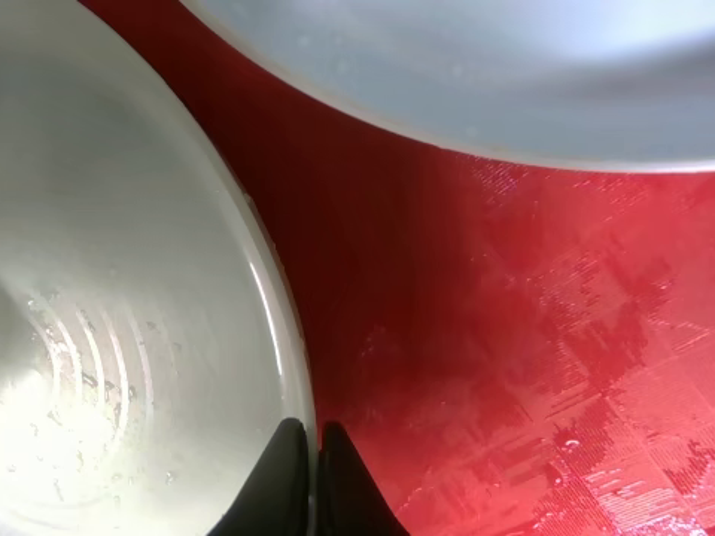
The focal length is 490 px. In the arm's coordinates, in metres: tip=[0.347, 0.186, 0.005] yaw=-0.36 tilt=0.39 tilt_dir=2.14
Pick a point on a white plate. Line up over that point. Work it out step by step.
White plate: at (73, 250)
Spot straight below the gripper: (325, 417)
Gap right in the image ~ -0.062 m
Gap up in the image ~ 0.033 m
Image right, in the arm's axes = (cos(yaw), sin(yaw)) = (cos(-0.36), sin(-0.36)) = (0.936, -0.352)
Image up, in the arm's axes = (-sin(yaw), cos(yaw)) = (0.352, 0.936)
Move = gap right * image right + gap up * image up = -0.062 * (0.936, -0.352) + 0.033 * (0.352, 0.936) = (-0.046, 0.053) m
Goal = tip + move = (0.347, 0.186) + (-0.046, 0.053) = (0.301, 0.239) m
Length of the move = sqrt((-0.046)**2 + 0.053**2) = 0.070 m
Lined up before the move (within 0.02 m)? 0.070 >= 0.02, so no
